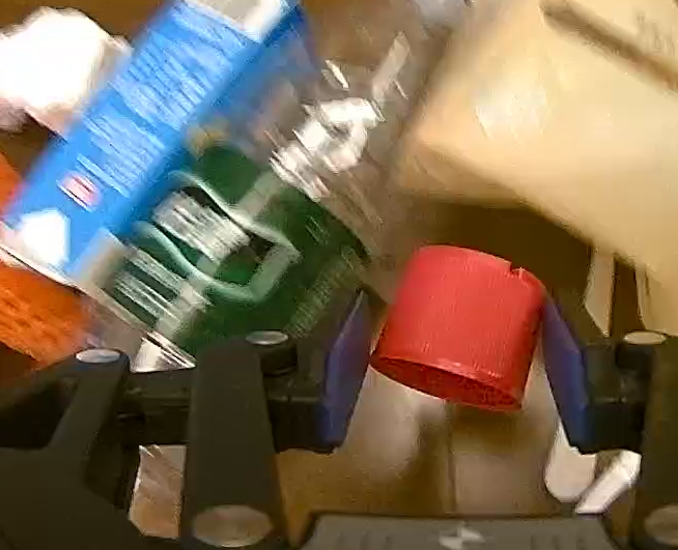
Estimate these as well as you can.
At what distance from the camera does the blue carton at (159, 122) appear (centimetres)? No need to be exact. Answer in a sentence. From the lens, the blue carton at (159, 122) is about 24 centimetres away.
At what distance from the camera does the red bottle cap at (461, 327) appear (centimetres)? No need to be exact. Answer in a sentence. The camera sees the red bottle cap at (461, 327) at a depth of 14 centimetres.
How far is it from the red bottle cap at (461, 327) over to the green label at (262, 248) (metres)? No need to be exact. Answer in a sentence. The vector from the red bottle cap at (461, 327) to the green label at (262, 248) has a length of 0.08 metres.
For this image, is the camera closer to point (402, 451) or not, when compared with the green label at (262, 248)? no
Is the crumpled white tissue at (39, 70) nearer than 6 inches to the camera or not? no
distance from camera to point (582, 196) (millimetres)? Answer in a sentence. The distance between the lens and point (582, 196) is 171 millimetres.
